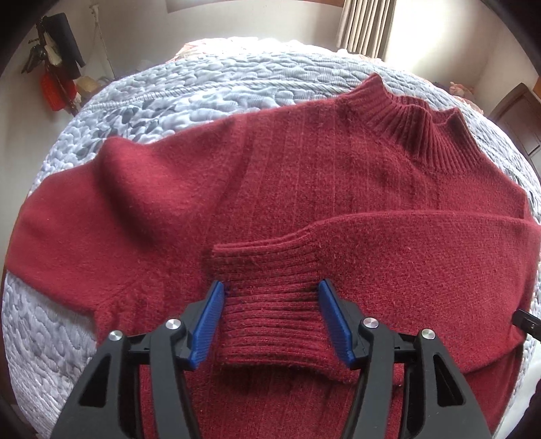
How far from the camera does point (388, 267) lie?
0.111m

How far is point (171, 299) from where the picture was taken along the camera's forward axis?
11.5cm

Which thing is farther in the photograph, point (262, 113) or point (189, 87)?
point (189, 87)

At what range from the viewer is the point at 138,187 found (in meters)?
0.135

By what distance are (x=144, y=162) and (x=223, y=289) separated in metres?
0.130

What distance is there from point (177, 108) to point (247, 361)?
24.3cm

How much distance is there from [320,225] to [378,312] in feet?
0.208

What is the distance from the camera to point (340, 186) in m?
0.136

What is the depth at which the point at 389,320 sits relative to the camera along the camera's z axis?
98mm

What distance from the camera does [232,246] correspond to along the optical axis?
0.124 meters

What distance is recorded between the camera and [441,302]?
0.096 metres

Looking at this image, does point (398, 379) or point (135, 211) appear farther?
point (135, 211)

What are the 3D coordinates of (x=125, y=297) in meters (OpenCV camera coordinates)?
(-0.102, 0.047, 0.115)

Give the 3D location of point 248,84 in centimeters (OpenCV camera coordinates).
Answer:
(-2.4, -15.9, 18.5)

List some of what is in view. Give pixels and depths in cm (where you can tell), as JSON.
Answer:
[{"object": "bed", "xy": [50, 337]}, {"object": "red sweater", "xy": [304, 189], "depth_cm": 13.8}]

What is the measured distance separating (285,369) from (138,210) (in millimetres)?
145

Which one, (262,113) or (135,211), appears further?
(262,113)

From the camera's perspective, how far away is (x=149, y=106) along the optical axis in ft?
0.660
